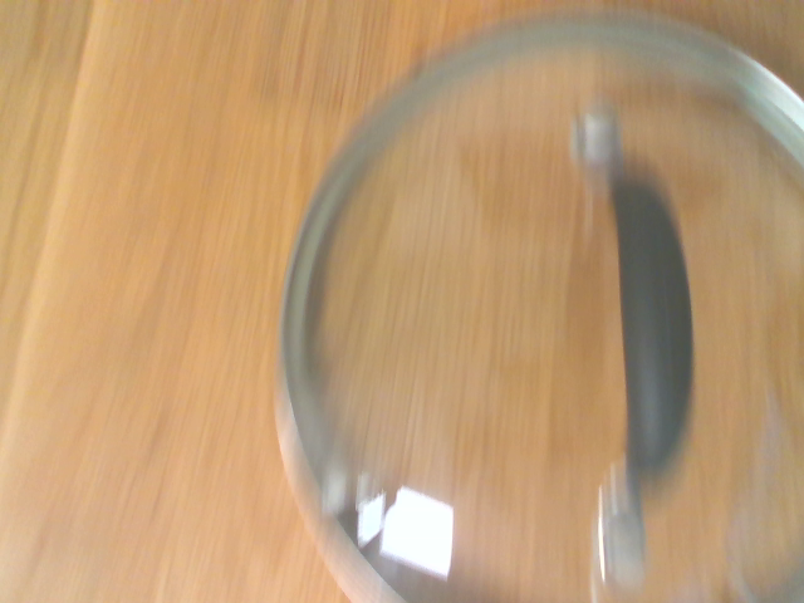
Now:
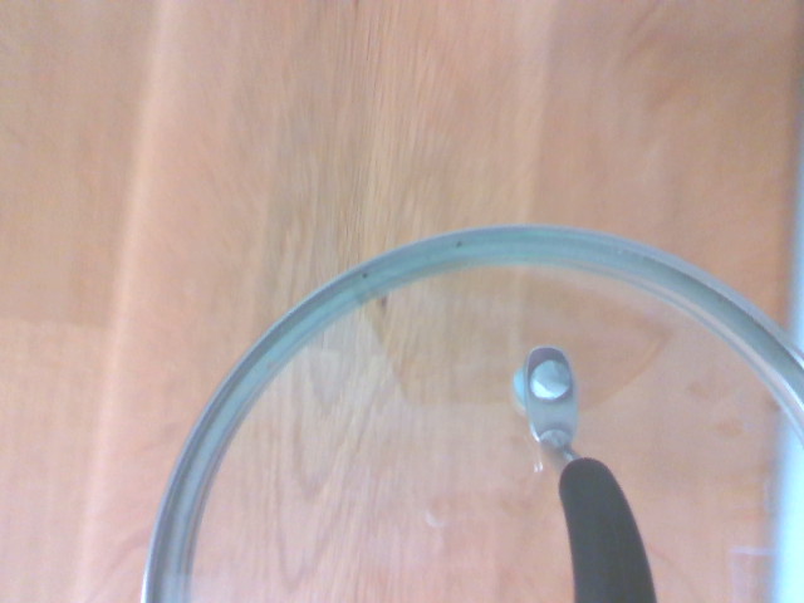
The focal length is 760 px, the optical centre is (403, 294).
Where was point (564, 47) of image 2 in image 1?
out of view
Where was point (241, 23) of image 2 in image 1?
out of view
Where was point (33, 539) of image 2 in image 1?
out of view
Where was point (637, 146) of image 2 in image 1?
out of view
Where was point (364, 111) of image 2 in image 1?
out of view
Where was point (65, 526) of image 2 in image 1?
out of view
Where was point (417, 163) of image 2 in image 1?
out of view
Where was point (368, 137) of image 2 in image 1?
out of view
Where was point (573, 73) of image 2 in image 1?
out of view
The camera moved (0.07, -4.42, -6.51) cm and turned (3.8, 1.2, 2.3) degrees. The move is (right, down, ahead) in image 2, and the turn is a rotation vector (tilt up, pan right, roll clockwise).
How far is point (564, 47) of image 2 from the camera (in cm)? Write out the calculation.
Match in image 1: out of view, so can't triangulate
Depth by eye: about 30.2 cm
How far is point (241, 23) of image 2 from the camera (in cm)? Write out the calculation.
Match in image 1: out of view, so can't triangulate
Depth by eye: about 30.3 cm
